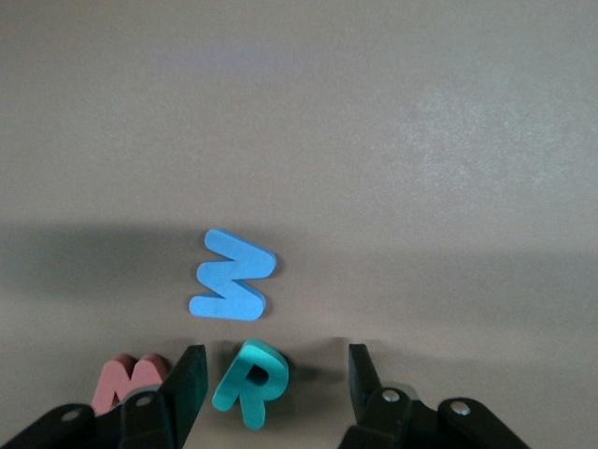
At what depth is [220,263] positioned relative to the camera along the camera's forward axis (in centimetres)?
15.4

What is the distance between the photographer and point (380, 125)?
0.509 feet

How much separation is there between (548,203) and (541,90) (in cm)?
4.8

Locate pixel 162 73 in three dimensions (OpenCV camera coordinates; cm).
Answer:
(-6.0, -6.6, 15.6)

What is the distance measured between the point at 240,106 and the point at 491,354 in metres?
0.156

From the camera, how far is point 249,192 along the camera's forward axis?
0.159 metres

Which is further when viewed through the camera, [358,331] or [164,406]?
[358,331]

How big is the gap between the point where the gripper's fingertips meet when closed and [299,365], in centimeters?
1.1

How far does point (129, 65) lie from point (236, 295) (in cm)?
11.0

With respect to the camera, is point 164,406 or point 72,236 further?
point 72,236

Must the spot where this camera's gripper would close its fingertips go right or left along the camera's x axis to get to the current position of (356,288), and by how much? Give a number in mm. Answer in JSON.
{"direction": "right", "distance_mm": 35}

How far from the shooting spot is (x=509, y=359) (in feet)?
0.530

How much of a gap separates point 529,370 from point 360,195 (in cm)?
11.1

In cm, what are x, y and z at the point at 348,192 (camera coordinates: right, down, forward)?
(2.1, -1.5, 15.8)

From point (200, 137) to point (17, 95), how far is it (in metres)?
0.084

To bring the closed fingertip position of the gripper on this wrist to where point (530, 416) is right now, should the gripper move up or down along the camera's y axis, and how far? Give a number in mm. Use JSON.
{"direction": "down", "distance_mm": 27}

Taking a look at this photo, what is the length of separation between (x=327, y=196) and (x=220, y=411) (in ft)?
0.362

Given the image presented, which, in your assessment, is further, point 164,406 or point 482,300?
point 482,300

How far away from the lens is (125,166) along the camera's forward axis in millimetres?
159

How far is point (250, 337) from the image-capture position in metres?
0.164

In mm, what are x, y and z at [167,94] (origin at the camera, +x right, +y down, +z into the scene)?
(-58, -57, 157)

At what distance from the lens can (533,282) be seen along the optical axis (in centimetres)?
15.9

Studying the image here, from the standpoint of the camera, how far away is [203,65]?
15.5 centimetres

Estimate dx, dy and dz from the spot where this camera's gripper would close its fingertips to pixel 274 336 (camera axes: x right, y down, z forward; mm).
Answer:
(-1, -10, 0)

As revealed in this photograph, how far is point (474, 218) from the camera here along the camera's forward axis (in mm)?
157
